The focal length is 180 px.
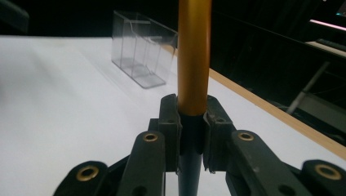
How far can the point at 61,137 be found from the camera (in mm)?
200

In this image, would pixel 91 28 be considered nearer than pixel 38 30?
No

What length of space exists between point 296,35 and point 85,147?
79.36 inches

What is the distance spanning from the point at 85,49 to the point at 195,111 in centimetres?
39.8

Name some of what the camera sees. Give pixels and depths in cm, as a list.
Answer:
- golden barrel (194, 57): 7.5 cm

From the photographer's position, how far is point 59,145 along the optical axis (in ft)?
0.630

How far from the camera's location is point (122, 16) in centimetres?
32.0

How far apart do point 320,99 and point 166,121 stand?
1.715 meters

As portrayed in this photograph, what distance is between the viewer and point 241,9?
1.380m

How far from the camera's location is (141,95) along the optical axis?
31.0 centimetres

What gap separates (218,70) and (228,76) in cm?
11.1

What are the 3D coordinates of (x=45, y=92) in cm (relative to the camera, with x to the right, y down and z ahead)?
(-18.4, -0.7, 25.4)

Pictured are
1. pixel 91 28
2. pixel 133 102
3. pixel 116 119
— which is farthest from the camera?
pixel 91 28

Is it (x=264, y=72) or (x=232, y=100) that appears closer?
(x=232, y=100)

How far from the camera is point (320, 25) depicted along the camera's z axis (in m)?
1.292

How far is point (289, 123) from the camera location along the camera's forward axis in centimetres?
38.9

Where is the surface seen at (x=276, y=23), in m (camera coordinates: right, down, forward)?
(1.028, -0.741, 1.749)

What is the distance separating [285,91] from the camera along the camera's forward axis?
165.1 cm
